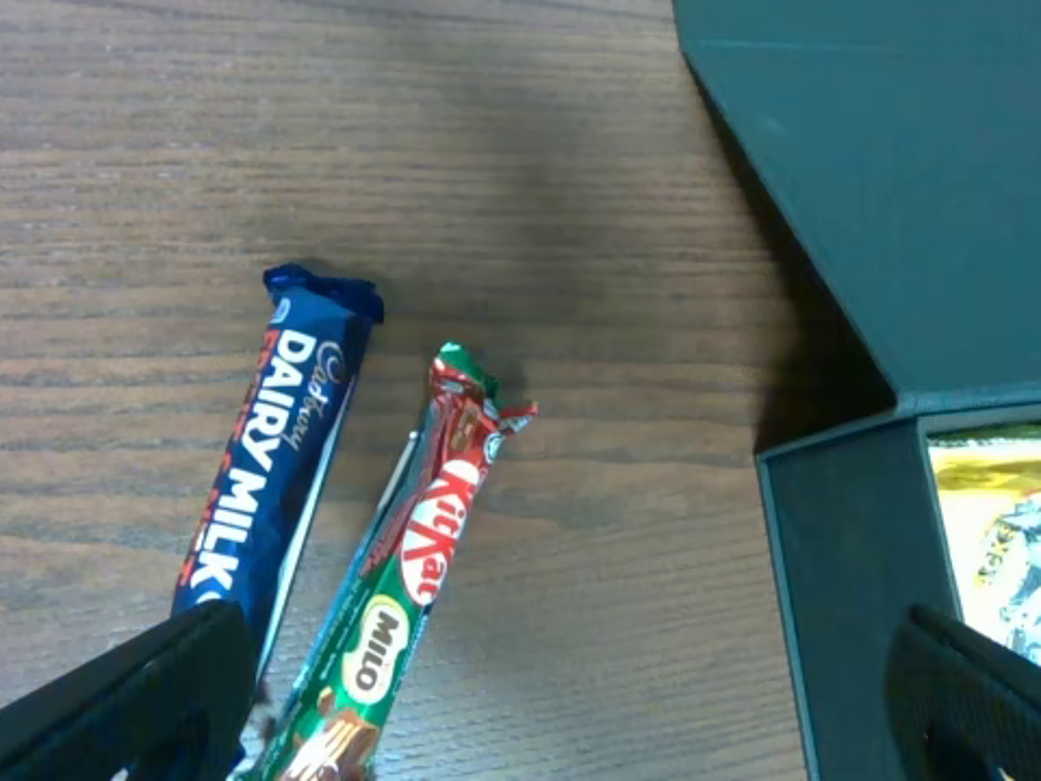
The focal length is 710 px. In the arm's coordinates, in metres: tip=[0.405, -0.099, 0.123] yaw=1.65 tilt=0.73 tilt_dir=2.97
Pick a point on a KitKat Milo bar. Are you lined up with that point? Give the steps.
KitKat Milo bar: at (319, 749)
Spot straight below the gripper: (465, 599)
Error right in the picture ≈ -0.038 m
Error up in the picture ≈ -0.037 m
Picture right, in the arm's axes = (cos(yaw), sin(yaw)) = (cos(1.65), sin(1.65)) = (-0.079, 0.997)
Picture up, in the arm's axes = (-sin(yaw), cos(yaw)) = (-0.997, -0.079)
Move = error right × picture right + error up × picture up = -0.038 × (-0.079, 0.997) + (-0.037) × (-0.997, -0.079) = (0.040, -0.035) m
Target = tip + move = (0.405, -0.099) + (0.040, -0.035) = (0.445, -0.134) m
Length of the move = √(0.040² + (-0.035)²) = 0.053 m
Lined up (within 0.02 m)? 0.053 ≥ 0.02, so no
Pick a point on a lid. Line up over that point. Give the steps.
Lid: at (1022, 228)
Spot straight below the gripper: (465, 599)
Error right in the picture ≈ 0.171 m
Error up in the picture ≈ 0.119 m
Picture right, in the arm's axes = (cos(yaw), sin(yaw)) = (cos(1.65), sin(1.65)) = (-0.079, 0.997)
Picture up, in the arm's axes = (-sin(yaw), cos(yaw)) = (-0.997, -0.079)
Move = error right × picture right + error up × picture up = 0.171 × (-0.079, 0.997) + 0.119 × (-0.997, -0.079) = (-0.132, 0.161) m
Target = tip + move = (0.405, -0.099) + (-0.132, 0.161) = (0.273, 0.062) m
Length of the move = √((-0.132)² + 0.161²) = 0.208 m
Lined up before the move (within 0.02 m)? 0.208 ≥ 0.02, so no
